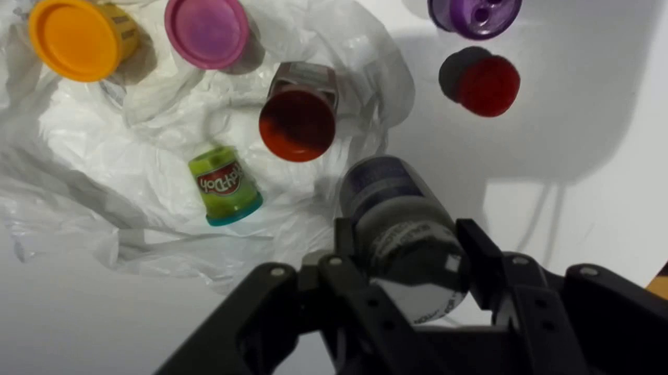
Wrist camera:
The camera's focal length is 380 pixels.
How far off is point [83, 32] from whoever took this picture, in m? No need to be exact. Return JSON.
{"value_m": 0.24}
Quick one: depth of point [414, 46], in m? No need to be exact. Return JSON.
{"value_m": 0.30}
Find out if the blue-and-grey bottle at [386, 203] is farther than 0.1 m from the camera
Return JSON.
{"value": true}
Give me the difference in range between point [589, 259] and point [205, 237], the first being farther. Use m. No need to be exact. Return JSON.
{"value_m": 0.07}
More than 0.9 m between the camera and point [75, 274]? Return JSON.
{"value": false}
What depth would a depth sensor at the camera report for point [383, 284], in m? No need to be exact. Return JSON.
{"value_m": 0.14}
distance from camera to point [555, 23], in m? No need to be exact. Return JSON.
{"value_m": 0.30}
